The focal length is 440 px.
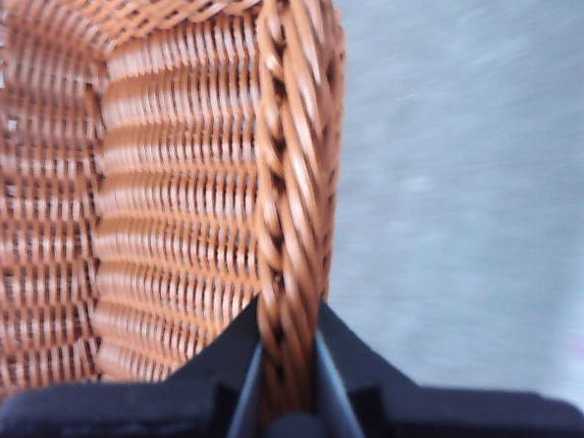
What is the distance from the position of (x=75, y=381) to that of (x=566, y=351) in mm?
256

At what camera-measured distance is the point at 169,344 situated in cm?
19.4

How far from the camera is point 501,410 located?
0.183 feet

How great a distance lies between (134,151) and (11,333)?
0.103 meters

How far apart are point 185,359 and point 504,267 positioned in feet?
0.594

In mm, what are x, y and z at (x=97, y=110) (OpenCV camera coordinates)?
(-102, -57, 234)

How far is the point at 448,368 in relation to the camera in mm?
257

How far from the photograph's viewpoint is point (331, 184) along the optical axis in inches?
4.06

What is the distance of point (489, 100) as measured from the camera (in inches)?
10.67

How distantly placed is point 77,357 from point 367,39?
267mm

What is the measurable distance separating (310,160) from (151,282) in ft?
0.444

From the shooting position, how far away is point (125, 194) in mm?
217

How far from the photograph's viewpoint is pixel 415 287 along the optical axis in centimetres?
27.1

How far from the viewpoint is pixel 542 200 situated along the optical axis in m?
0.251

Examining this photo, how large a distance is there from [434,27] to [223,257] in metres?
0.220

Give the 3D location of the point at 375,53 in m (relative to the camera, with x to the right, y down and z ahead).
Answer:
(0.058, -0.115, 0.306)

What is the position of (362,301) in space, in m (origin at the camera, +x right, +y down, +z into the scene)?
(0.045, 0.053, 0.283)

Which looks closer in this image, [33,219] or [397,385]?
[397,385]

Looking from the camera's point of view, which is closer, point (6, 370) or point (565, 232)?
point (6, 370)

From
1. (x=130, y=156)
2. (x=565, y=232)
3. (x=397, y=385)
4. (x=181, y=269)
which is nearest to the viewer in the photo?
(x=397, y=385)

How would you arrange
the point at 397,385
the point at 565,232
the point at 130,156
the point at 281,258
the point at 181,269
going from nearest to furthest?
the point at 397,385 → the point at 281,258 → the point at 181,269 → the point at 130,156 → the point at 565,232

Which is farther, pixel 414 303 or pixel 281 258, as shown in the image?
pixel 414 303

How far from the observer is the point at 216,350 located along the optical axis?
0.091m
